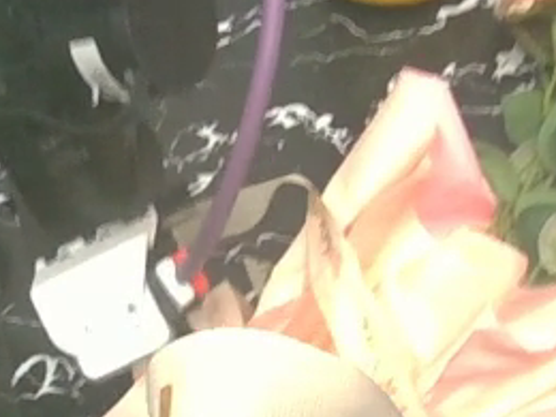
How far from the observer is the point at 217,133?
60.4 centimetres

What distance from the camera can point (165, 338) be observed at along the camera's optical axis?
36.3 cm

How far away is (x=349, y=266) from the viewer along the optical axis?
0.42 meters

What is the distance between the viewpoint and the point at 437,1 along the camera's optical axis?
2.113 feet

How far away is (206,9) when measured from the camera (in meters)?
0.36

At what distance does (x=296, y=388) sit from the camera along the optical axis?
4.93 inches

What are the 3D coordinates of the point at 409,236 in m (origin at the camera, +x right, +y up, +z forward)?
(0.066, -0.015, 0.493)

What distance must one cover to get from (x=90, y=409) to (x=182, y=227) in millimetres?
149

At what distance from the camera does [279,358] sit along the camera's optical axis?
0.411 feet

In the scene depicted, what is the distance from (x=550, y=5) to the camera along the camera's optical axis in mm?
582

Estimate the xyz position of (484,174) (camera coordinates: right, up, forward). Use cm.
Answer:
(11.0, 1.7, 52.6)

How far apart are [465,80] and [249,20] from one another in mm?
151

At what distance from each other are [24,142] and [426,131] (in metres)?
0.19

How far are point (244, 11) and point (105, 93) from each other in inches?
12.43

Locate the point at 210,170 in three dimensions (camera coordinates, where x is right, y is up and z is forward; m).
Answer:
(-0.044, 0.023, 0.589)

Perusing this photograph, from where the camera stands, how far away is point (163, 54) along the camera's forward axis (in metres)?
0.34
